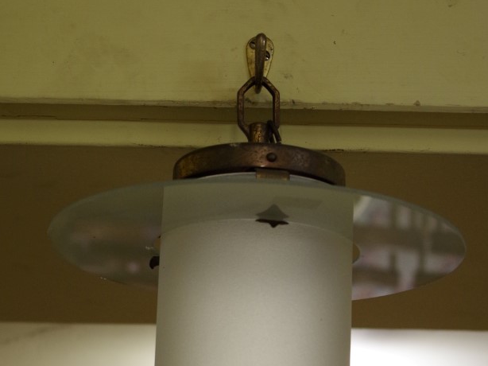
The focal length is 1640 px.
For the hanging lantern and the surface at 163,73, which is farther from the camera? the surface at 163,73
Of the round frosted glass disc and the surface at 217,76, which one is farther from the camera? the surface at 217,76
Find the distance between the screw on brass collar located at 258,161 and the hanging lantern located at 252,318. ~0.4 ft
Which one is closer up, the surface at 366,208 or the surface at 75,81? the surface at 366,208
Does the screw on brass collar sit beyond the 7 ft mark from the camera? no
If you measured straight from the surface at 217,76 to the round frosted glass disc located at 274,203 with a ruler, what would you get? ~0.7 ft
